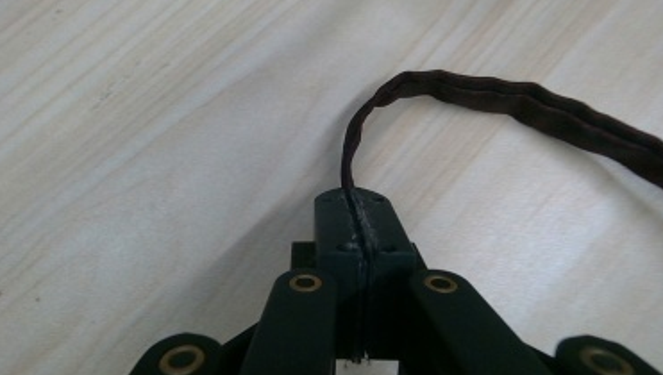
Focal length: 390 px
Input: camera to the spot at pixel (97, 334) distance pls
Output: approximately 10.4 centimetres
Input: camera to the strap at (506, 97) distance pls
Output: approximately 12.4 centimetres
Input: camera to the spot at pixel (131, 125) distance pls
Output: approximately 11.6 centimetres
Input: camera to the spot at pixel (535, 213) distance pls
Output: approximately 12.0 centimetres
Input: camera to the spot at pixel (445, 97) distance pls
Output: approximately 12.4 centimetres
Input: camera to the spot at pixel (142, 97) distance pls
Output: approximately 11.8 centimetres
